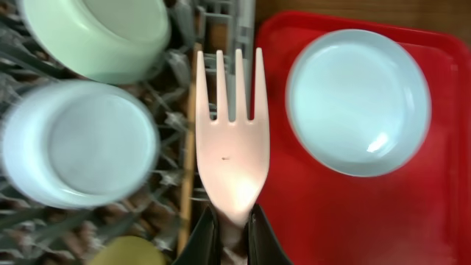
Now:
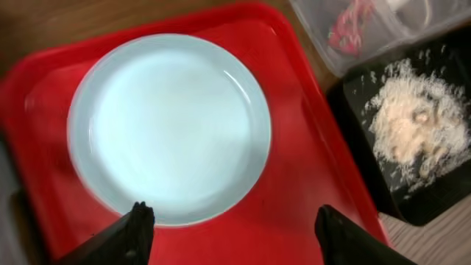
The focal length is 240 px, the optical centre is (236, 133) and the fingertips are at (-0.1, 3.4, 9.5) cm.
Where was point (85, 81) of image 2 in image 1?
[312, 43]
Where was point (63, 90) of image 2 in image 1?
[291, 43]
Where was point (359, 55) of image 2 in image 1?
out of view
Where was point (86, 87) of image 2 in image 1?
[311, 48]
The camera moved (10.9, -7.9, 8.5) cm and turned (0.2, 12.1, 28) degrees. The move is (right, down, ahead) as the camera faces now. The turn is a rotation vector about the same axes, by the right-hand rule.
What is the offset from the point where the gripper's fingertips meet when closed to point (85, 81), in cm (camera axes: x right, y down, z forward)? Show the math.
Same point in image 1: (312, 43)
Lens distortion: small
Without the rotation = (312, 43) rotated by (-0.2, -12.1, -28) degrees = (212, 33)
Shift in x = 212 - 85 = 127 px
Pixels from centre = 212 - 236 = -24 px
Depth = (focal length * move right - pixels from centre * move ahead) / shift = (240 * 10.9 - (-24) * 8.5) / 127 = (2616 - (-204)) / 127 = 2820 / 127 = 22.2 cm
Right of the camera ~ -14.2 cm
Down from the camera ~ -4.9 cm
Offset = (right, down, depth) - fingertips = (-14.2, -4.9, 22.2) - (-0.1, 3.4, 9.5) = (-14.1, -8.3, 12.7) cm
Is that point where the fingertips would close? no
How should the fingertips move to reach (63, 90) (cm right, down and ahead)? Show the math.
Same point in image 1: (291, 43)
Lens distortion: small
Without the rotation = (291, 43) rotated by (-0.2, -12.1, -28) degrees = (194, 41)
Shift in x = 194 - 63 = 131 px
Pixels from centre = 194 - 236 = -42 px
Depth = (focal length * move right - pixels from centre * move ahead) / shift = (240 * 10.9 - (-42) * 8.5) / 131 = (2616 - (-357)) / 131 = 2973 / 131 = 22.7 cm
Right of the camera ~ -16.6 cm
Down from the camera ~ -4.1 cm
Offset = (right, down, depth) - fingertips = (-16.6, -4.1, 22.7) - (-0.1, 3.4, 9.5) = (-16.5, -7.5, 13.2) cm
Is that point where the fingertips would close? no
